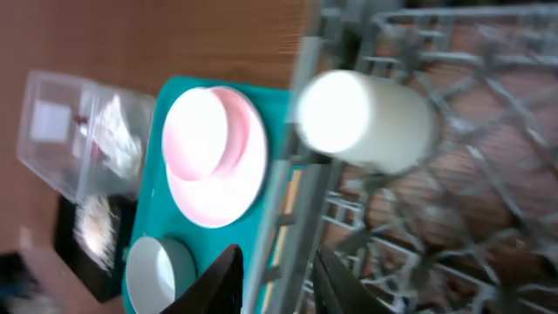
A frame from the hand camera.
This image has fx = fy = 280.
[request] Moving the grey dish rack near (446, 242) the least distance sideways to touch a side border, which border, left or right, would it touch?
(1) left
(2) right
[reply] (2)
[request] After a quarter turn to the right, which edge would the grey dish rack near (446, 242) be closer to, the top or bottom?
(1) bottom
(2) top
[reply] (1)
